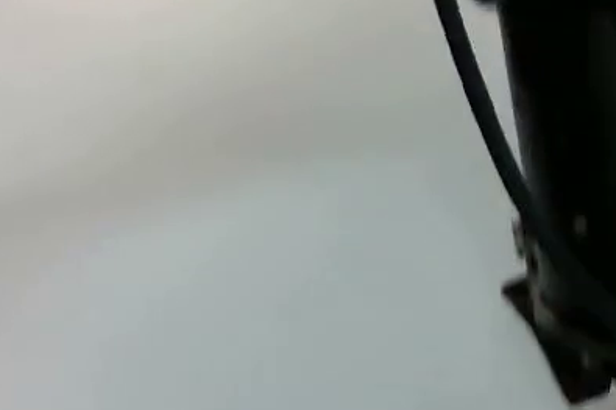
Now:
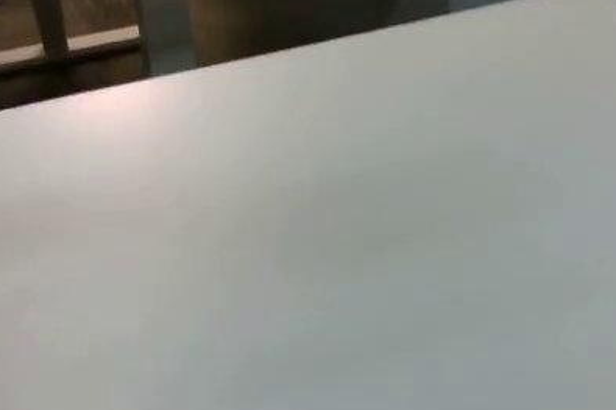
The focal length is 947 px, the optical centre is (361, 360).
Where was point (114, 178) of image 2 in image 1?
[80, 66]
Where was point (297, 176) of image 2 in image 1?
[296, 72]
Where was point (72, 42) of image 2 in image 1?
out of view
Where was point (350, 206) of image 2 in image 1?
[357, 116]
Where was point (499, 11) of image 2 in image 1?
out of view
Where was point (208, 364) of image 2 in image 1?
[184, 324]
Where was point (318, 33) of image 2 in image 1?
out of view
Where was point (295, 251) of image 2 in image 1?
[290, 176]
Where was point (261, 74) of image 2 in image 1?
out of view
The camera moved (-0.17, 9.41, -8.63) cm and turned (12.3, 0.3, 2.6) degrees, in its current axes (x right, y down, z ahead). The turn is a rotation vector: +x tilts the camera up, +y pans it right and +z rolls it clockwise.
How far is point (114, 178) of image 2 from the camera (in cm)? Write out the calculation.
Same point in image 1: (80, 66)
Lens distortion: small
Without the rotation = (80, 66) rotated by (-12.3, -0.3, -2.6) degrees = (78, 290)
Shift in y = 290 - 178 = 112 px
Pixels from centre = 290 - 360 = -70 px
Depth = (focal length * move down - pixels from centre * move ahead) / shift = (947 * 9.41 - (-70) * (-8.63)) / 112 = (8911.27 - 604.1) / 112 = 8307.17 / 112 = 74.2 cm
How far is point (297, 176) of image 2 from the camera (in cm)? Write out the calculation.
Same point in image 1: (296, 72)
Lens distortion: small
Without the rotation = (296, 72) rotated by (-12.3, -0.3, -2.6) degrees = (286, 287)
Shift in y = 287 - 176 = 111 px
Pixels from centre = 287 - 360 = -73 px
Depth = (focal length * move down - pixels from centre * move ahead) / shift = (947 * 9.41 - (-73) * (-8.63)) / 111 = (8911.27 - 629.99) / 111 = 8281.28 / 111 = 74.6 cm
